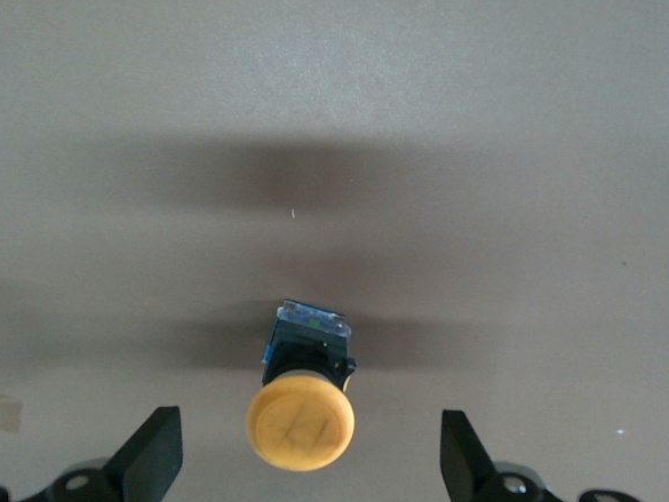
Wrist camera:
### i need the depth for the yellow-capped push-button at (302, 419)
15.4 cm.

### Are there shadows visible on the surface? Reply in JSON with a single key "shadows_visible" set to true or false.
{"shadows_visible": true}

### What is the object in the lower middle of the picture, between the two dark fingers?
It is a push-button switch with a round yellow cap and a dark body.

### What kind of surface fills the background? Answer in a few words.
A plain, smooth grey surface.

